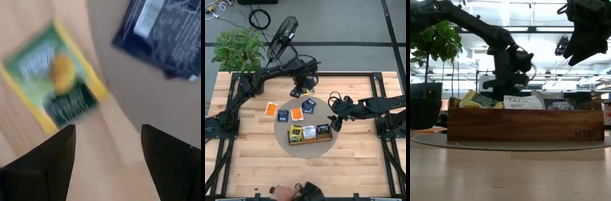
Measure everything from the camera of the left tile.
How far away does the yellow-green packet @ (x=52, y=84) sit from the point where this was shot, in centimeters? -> 14.9 cm
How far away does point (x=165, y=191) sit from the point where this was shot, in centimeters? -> 7.9 cm
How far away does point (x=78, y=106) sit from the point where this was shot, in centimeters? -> 15.5 cm
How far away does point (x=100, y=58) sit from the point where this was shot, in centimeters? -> 14.8 cm
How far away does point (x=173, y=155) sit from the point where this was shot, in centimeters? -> 7.2 cm
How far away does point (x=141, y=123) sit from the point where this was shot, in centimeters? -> 16.3 cm
